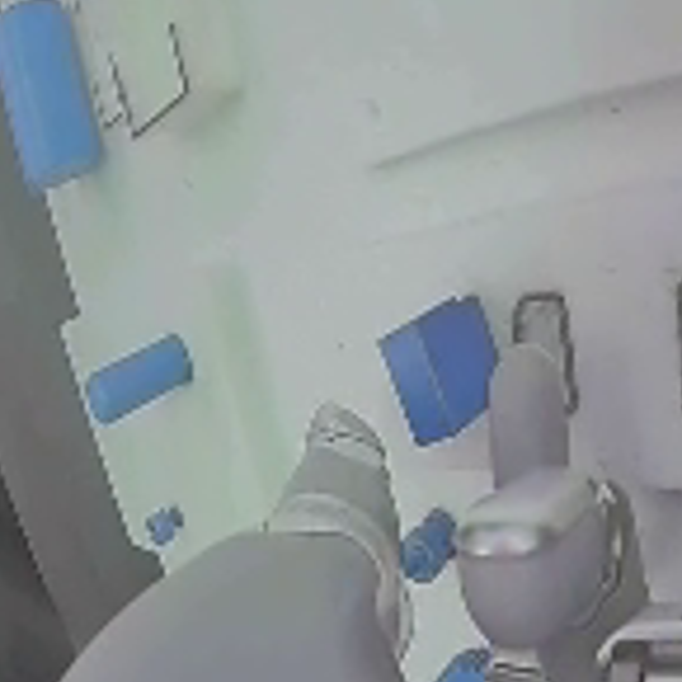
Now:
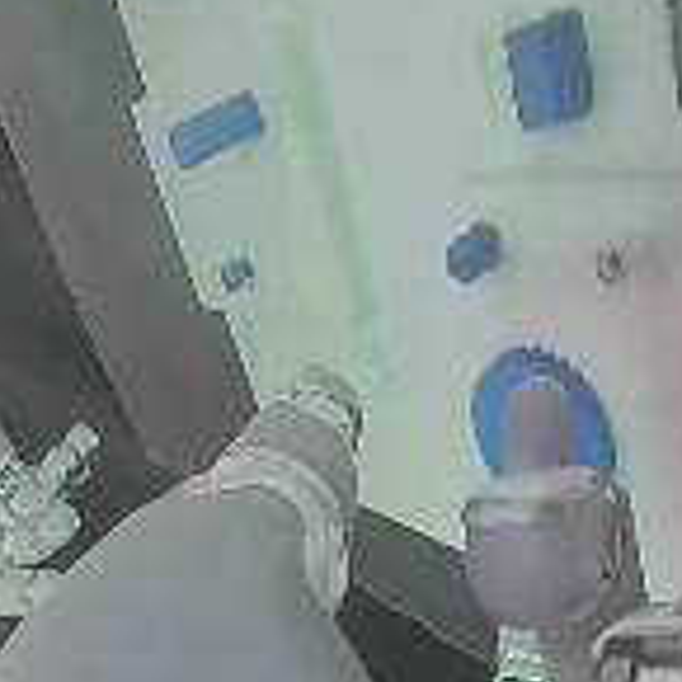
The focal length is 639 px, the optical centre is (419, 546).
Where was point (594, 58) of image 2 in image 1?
[581, 351]
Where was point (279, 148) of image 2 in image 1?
[211, 403]
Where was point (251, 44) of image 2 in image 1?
[182, 287]
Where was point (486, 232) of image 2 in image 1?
[444, 530]
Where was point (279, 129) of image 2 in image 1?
[211, 382]
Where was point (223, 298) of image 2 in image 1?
[152, 543]
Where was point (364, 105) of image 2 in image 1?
[305, 369]
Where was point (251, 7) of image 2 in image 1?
[184, 241]
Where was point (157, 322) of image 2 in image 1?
[90, 546]
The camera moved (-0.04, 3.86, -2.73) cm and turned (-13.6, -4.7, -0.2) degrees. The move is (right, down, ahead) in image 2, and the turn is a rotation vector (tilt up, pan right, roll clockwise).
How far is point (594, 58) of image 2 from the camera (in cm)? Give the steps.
Same point in image 1: (581, 351)
Lens distortion: too large to triangulate
Depth by eye ≈ 14.6 cm
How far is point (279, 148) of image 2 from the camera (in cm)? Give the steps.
Same point in image 1: (211, 403)
Lens distortion: too large to triangulate
Depth by eye ≈ 24.7 cm
